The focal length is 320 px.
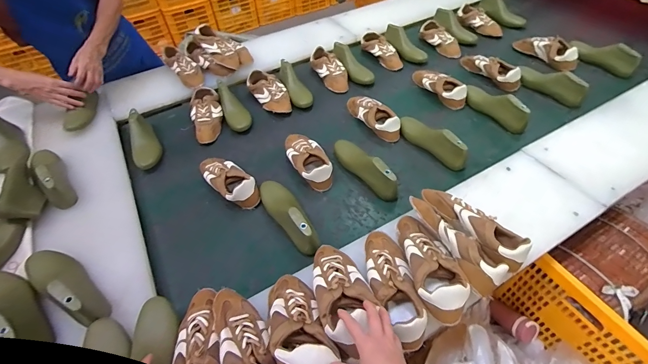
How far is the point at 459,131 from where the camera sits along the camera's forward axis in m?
1.06

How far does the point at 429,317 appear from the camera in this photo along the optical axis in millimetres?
600

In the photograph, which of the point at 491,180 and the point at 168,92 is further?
the point at 168,92

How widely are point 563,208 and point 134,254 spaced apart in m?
1.09

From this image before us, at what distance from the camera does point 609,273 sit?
32.55 inches

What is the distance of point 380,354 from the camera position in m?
0.43

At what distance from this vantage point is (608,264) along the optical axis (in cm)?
83.8

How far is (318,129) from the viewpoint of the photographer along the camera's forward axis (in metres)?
1.07

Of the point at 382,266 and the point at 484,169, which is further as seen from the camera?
the point at 484,169

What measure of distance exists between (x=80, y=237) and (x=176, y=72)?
0.67 metres

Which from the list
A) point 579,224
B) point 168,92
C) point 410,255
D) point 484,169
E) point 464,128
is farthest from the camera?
point 168,92

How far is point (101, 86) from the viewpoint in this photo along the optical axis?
1.12 meters

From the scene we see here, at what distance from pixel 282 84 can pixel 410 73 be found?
20.28 inches

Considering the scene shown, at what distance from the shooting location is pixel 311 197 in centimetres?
88.9

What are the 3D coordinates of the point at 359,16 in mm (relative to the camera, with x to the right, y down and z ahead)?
(172, -810, 1571)

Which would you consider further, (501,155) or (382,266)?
(501,155)

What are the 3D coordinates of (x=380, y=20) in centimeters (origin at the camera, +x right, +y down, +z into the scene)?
(27.9, -79.8, 157.9)

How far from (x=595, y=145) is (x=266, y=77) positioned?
1.07 m

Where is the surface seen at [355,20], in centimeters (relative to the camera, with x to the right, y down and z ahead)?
(15.1, -78.2, 154.8)

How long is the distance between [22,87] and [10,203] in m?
0.42

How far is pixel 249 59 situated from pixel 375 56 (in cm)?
52.2

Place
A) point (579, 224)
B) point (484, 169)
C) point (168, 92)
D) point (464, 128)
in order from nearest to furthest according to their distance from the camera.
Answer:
point (579, 224) → point (484, 169) → point (464, 128) → point (168, 92)

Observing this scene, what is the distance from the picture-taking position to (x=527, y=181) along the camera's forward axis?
856 mm
